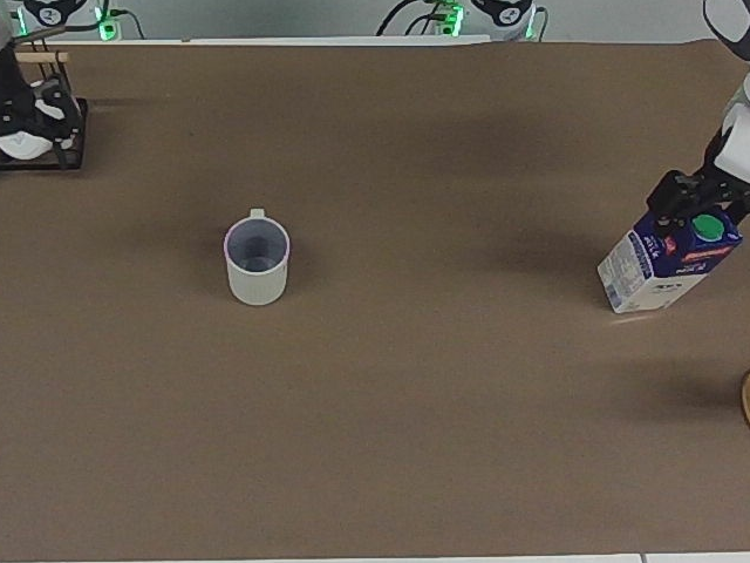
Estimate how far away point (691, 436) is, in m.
0.866
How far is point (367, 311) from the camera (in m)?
0.959
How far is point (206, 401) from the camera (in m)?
0.880
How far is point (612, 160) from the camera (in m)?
1.107
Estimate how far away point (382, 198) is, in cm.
106.7
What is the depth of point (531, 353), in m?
0.928
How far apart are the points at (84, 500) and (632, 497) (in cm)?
62.4
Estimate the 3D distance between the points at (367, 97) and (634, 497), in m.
0.670
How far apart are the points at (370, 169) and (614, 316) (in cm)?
39.1
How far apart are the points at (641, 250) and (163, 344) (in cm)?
61.5
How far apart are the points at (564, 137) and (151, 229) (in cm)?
65.5
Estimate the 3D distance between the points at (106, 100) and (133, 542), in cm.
66.1
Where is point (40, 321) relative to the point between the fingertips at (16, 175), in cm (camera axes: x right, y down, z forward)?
-4.5, 18.9, 20.2
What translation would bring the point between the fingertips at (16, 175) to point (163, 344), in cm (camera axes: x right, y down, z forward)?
11.8, 21.5, 19.0
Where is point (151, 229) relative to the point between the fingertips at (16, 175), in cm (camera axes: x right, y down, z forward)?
8.4, 7.4, 29.2
